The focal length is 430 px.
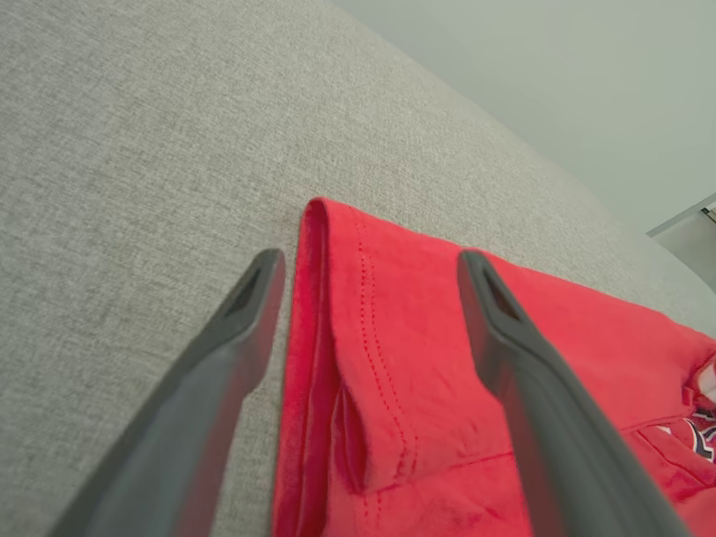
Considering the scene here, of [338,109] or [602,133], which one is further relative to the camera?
[602,133]

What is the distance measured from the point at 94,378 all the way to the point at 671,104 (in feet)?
2.811

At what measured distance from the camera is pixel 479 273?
0.310 ft

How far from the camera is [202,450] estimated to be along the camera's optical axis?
63 millimetres

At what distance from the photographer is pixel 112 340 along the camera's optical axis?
109 mm

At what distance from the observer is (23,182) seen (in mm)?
112

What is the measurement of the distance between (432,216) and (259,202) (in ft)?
0.299

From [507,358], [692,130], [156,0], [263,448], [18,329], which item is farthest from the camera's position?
[692,130]

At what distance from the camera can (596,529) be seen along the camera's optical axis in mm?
55

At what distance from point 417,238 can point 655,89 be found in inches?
27.88

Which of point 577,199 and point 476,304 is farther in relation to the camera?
point 577,199

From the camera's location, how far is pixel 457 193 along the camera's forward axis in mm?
235

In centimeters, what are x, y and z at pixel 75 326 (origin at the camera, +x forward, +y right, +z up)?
(10.6, -7.0, -1.4)

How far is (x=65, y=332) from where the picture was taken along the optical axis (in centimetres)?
10.4

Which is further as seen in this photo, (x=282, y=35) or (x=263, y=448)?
(x=282, y=35)

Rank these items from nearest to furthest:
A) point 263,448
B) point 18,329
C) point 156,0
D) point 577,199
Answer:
point 18,329 → point 263,448 → point 156,0 → point 577,199

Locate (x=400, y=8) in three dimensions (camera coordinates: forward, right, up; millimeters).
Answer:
(588, 62, 375)

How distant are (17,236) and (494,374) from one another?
11.9 cm

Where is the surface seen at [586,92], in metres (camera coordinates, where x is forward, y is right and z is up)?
(0.669, 0.369, 0.284)

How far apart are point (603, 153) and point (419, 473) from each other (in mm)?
798

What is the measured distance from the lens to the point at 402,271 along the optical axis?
16.0cm

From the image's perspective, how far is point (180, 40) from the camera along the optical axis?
172 millimetres

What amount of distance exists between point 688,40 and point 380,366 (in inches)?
29.85
